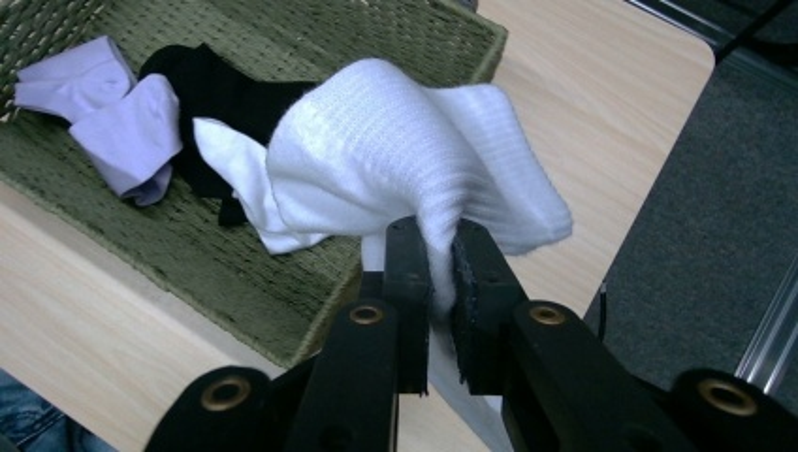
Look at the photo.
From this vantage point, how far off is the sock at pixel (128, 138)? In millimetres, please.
Around 354 mm.
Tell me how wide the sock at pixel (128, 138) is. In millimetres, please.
Around 77 mm.
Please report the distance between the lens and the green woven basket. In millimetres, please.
Around 399 mm.
